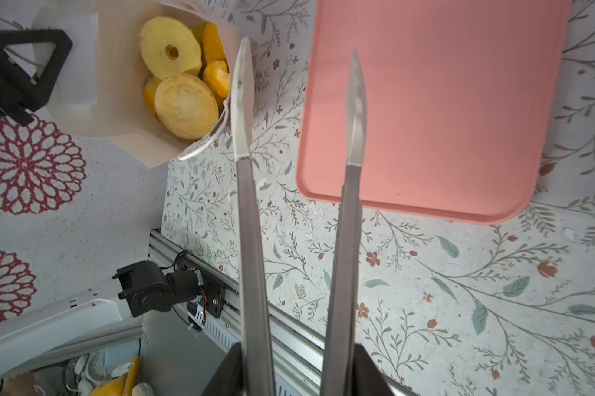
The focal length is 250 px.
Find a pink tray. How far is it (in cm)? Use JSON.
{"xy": [461, 60], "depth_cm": 25.2}
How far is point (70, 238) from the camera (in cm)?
62.5
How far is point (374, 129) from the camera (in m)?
0.31
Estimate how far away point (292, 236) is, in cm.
39.4
